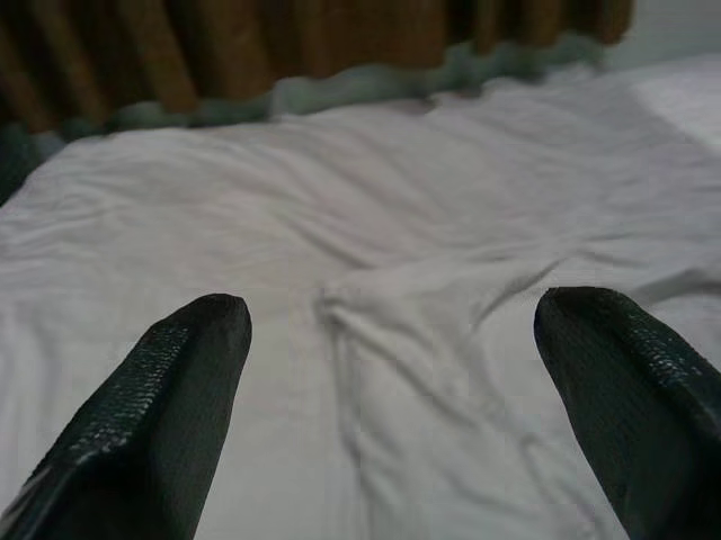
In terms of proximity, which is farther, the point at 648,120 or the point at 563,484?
the point at 648,120

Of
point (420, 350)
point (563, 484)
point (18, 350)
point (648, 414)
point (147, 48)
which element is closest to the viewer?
point (648, 414)

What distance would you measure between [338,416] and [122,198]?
0.638 m

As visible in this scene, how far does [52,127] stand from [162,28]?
0.339 m

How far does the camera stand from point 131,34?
2.864 ft

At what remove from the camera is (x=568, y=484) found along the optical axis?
1.086 feet

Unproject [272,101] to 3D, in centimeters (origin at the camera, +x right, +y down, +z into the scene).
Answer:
(-20.9, -38.2, 104.3)

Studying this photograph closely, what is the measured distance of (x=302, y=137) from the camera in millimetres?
939

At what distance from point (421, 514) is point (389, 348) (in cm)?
14.5

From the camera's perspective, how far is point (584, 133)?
83.2 cm

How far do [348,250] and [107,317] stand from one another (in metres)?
0.320

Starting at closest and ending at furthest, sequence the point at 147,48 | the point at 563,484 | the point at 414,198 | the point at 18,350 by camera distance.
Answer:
the point at 563,484 → the point at 18,350 → the point at 414,198 → the point at 147,48

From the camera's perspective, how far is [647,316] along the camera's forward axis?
7.6 cm

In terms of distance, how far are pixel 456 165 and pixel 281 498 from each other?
0.614 metres

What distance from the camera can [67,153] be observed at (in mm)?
979

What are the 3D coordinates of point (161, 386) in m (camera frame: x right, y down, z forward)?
(-0.028, 0.016, 0.064)

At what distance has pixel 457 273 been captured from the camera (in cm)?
48.7

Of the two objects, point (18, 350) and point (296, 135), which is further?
point (296, 135)

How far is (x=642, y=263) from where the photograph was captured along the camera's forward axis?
1.547 ft

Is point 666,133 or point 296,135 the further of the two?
point 296,135

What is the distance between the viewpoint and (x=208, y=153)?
3.028 ft

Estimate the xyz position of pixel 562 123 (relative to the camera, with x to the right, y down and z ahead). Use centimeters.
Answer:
(37.5, -27.7, 86.5)

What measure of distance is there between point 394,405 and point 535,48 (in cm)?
86.7
